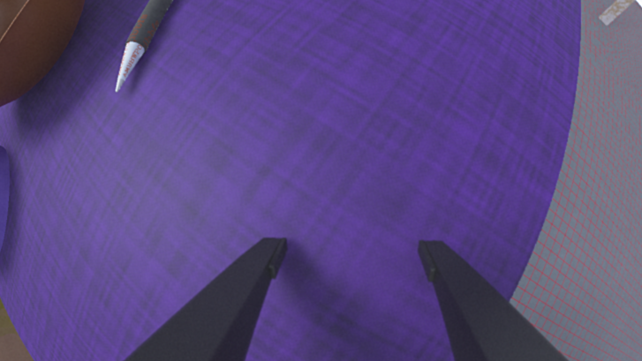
### sideways offset the marker vs gripper
0.113 m to the left.

### sideways offset the spot at pixel (334, 26) vs gripper
0.010 m to the left.

### sideways offset the spot at pixel (505, 143) vs gripper
0.073 m to the right.

### sideways offset the spot at pixel (83, 30) vs gripper
0.208 m to the left.

